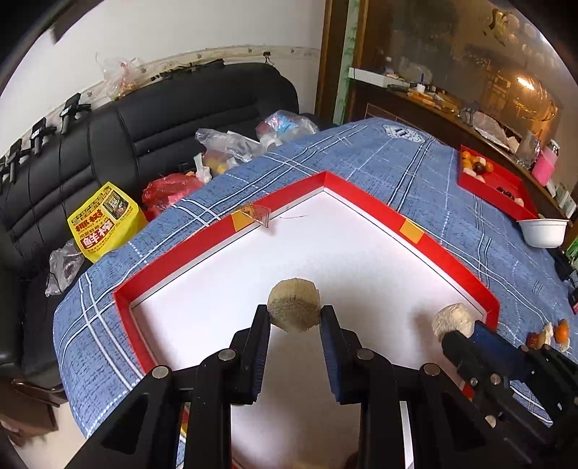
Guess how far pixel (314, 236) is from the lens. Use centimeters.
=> 22 centimeters
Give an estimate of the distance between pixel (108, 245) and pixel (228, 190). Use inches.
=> 18 inches
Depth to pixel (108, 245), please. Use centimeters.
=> 45 centimeters
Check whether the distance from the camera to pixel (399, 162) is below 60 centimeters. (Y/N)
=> Y
